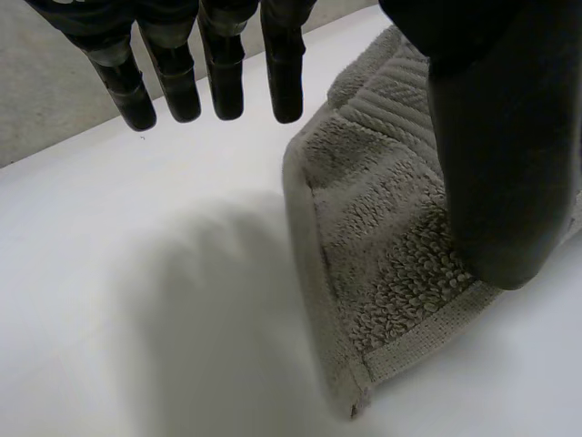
Pixel column 48, row 52 — depth? Give it in inches.
=> 21.7 in.
How far off is pixel column 71, row 88 from pixel column 10, row 163? Give it in inches.
=> 6.0 in.
Find the real distance, not the image one, between pixel column 48, row 52 and pixel column 4, row 157. Give it in inches.
=> 7.0 in.
Could you tell me how far apart pixel column 15, row 14 and pixel column 32, row 70 really are? Give it in inches.
=> 2.9 in.
